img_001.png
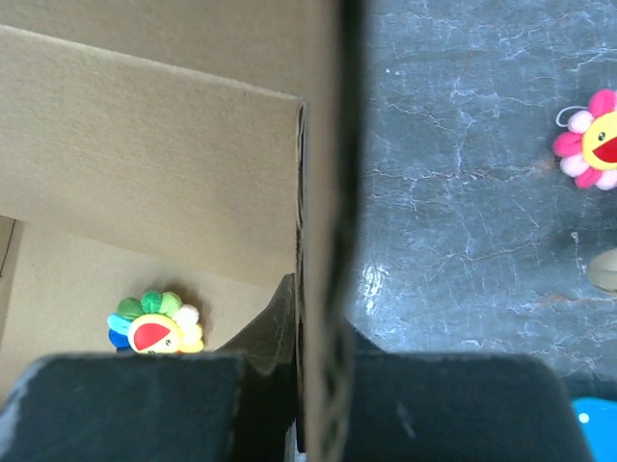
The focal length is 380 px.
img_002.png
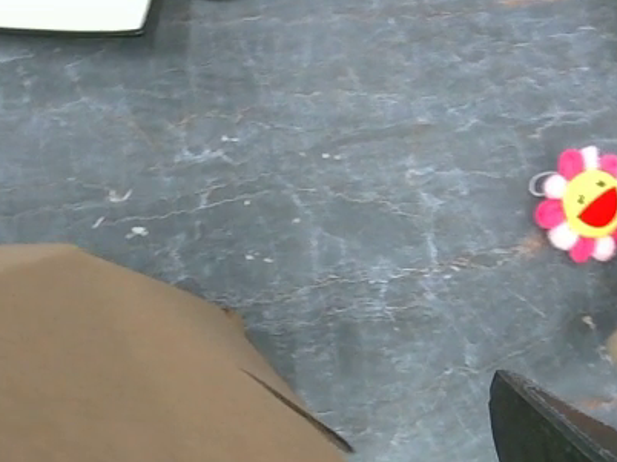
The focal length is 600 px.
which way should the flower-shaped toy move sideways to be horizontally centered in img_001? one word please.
right
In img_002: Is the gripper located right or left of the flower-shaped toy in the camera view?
left
